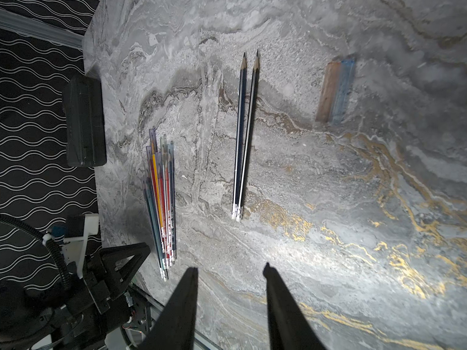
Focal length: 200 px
Prompt: TCP to the thin dark stick at [244, 64], side/vertical/depth components?
Response: 0.009 m right, 0.080 m up, 0.199 m forward

